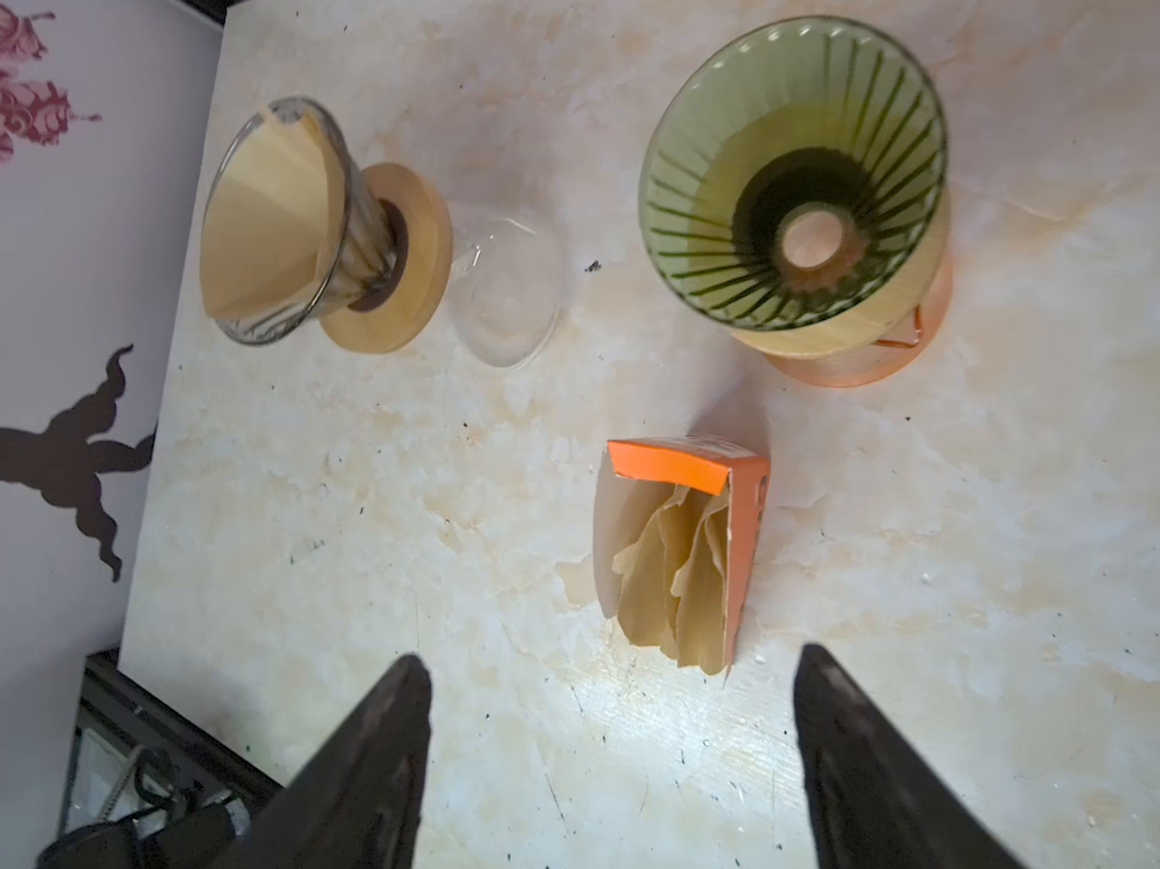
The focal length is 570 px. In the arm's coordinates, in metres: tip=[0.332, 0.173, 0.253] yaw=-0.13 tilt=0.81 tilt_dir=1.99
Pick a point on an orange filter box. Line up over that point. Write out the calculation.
Orange filter box: pixel (680, 551)
Spot straight below the gripper: (817, 539)
Gap right in the image: about -0.042 m
Gap up in the image: about 0.003 m
Image right, in the arm's axes = (cos(yaw), sin(yaw)) = (cos(-0.13), sin(-0.13)) = (0.992, -0.130)
Image up, in the arm's axes = (-sin(yaw), cos(yaw)) = (0.130, 0.992)
Move = gap right * image right + gap up * image up = -0.042 * (0.992, -0.130) + 0.003 * (0.130, 0.992) = (-0.041, 0.008) m
Goal = tip + move = (0.332, 0.173) + (-0.041, 0.008) = (0.291, 0.181) m
Length of the move = sqrt((-0.041)^2 + 0.008^2) = 0.042 m
Lined up before the move (within 0.02 m)? 0.042 >= 0.02, so no
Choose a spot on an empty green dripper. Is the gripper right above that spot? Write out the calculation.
Empty green dripper: pixel (794, 172)
Spot straight below the gripper: (817, 539)
Gap right in the image: about 0.018 m (measured parallel to the ground, though from here the point appears left of the landing spot)
Gap up in the image: about 0.142 m
Image right, in the arm's axes = (cos(yaw), sin(yaw)) = (cos(-0.13), sin(-0.13)) = (0.992, -0.130)
Image up, in the arm's axes = (-sin(yaw), cos(yaw)) = (0.130, 0.992)
Move = gap right * image right + gap up * image up = 0.018 * (0.992, -0.130) + 0.142 * (0.130, 0.992) = (0.036, 0.139) m
Goal = tip + move = (0.332, 0.173) + (0.036, 0.139) = (0.368, 0.312) m
Length of the move = sqrt(0.036^2 + 0.139^2) = 0.144 m
Lined up (within 0.02 m)? 0.144 >= 0.02, so no
